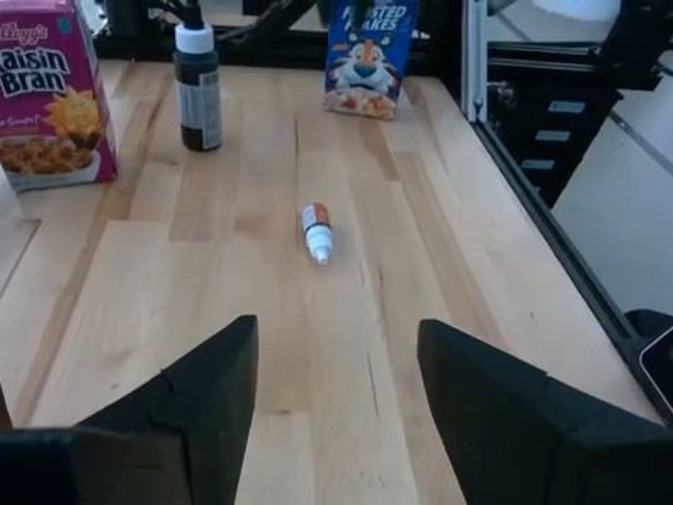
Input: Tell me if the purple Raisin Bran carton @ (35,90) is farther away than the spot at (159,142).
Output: no
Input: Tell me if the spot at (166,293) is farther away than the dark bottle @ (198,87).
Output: no
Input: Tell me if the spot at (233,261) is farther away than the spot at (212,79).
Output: no
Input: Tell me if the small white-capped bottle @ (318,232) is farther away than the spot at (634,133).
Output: no
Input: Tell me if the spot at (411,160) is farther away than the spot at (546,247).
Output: yes
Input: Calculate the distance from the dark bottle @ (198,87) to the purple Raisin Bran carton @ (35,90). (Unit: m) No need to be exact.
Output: 0.11 m
